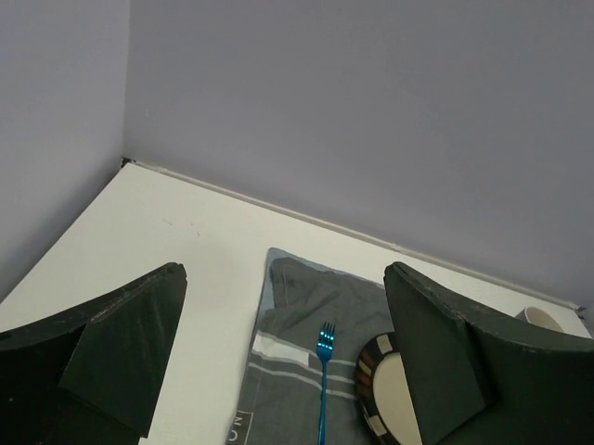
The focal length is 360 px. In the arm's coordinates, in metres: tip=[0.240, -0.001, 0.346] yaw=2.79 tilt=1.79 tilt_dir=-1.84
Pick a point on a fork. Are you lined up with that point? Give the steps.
Fork: at (325, 348)
Spot straight below the gripper: below the picture
Gap right in the picture ≈ 0.162 m
Gap up in the picture ≈ 0.202 m
Picture right, in the arm's axes = (cos(yaw), sin(yaw)) = (cos(2.79), sin(2.79)) = (-0.939, 0.344)
Picture up, in the arm's axes = (-sin(yaw), cos(yaw)) = (-0.344, -0.939)
Move = gap right * picture right + gap up * picture up = 0.162 * (-0.939, 0.344) + 0.202 * (-0.344, -0.939) = (-0.222, -0.134) m
Target = tip + move = (0.240, -0.001) + (-0.222, -0.134) = (0.018, -0.135) m
Length of the move = sqrt((-0.222)^2 + (-0.134)^2) = 0.259 m
Lined up (within 0.02 m)? 0.259 >= 0.02, so no
